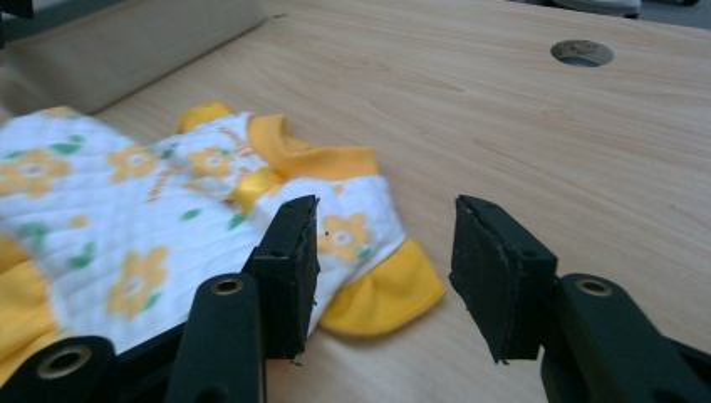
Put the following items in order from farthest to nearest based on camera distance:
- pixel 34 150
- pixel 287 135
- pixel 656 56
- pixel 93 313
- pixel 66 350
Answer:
pixel 656 56 > pixel 287 135 > pixel 34 150 > pixel 93 313 > pixel 66 350

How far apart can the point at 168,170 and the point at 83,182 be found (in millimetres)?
39

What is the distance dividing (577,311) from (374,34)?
0.377 meters

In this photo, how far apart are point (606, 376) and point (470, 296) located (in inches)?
1.68

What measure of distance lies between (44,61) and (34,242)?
209 mm

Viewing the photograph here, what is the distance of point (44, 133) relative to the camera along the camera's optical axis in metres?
0.186

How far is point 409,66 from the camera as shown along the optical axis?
0.333 meters

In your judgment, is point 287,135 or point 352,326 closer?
point 352,326

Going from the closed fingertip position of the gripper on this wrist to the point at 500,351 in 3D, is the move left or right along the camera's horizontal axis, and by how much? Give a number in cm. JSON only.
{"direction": "right", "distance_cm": 2.2}

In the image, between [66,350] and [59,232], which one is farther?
[59,232]

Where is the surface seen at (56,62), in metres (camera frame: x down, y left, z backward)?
(-0.111, 0.241, -0.292)

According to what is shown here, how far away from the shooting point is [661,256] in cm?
18.4

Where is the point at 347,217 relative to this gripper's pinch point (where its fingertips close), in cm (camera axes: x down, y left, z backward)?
(0.2, 1.2, -7.8)

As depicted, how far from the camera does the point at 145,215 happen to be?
0.160 meters

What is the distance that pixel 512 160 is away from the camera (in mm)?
240

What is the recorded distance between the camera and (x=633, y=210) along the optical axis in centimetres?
20.4

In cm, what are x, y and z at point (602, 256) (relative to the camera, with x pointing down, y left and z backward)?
(2.8, -12.8, -18.7)

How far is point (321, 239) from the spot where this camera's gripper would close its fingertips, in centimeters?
7.5

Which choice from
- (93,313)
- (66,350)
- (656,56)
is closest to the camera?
(66,350)

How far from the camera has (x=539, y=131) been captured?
0.256 meters

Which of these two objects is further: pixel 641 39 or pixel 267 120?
pixel 641 39

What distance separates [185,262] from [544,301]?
0.125 metres

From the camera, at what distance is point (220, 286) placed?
69 millimetres

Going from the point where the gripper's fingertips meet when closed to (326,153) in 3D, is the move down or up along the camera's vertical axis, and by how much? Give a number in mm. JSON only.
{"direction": "up", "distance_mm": 35}

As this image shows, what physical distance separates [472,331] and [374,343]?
45mm

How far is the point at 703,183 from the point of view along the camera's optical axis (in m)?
0.212

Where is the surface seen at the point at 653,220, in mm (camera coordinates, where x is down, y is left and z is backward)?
(11, -164, -198)
